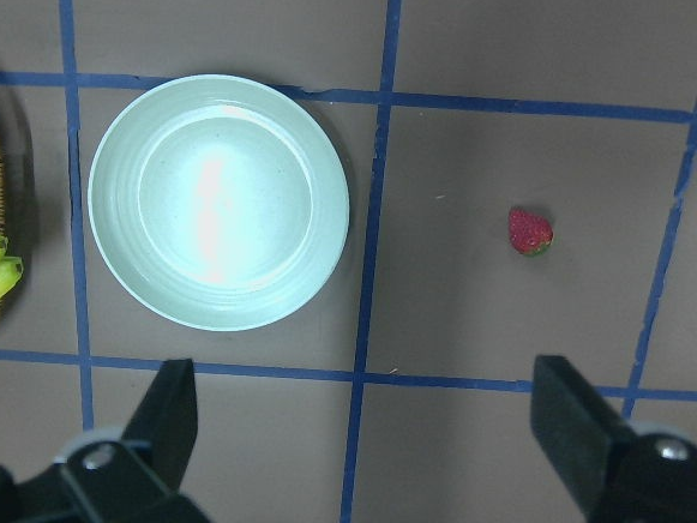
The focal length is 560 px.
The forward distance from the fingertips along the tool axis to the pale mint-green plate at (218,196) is 28 centimetres.
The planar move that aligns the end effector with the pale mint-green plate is 10 centimetres to the left and 1 centimetre up.
